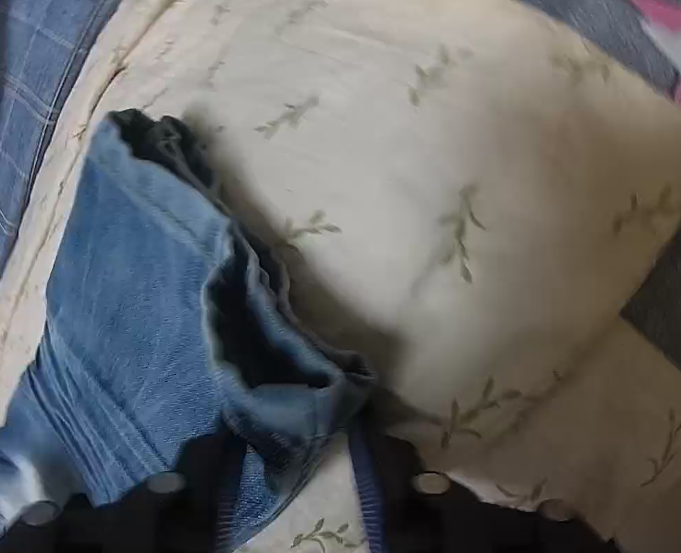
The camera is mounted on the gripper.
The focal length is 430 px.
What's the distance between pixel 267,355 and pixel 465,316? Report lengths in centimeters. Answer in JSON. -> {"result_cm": 5.7}
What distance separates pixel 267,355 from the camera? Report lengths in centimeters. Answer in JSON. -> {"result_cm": 12.0}
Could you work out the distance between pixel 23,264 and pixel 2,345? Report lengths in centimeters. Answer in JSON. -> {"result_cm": 12.2}
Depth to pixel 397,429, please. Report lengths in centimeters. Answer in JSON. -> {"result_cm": 12.0}
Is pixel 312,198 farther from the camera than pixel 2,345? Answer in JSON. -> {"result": false}
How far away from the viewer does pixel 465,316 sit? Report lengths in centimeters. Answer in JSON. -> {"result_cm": 11.4}
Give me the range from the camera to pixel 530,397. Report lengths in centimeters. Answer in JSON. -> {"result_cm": 10.2}
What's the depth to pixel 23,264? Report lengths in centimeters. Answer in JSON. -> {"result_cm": 36.9}
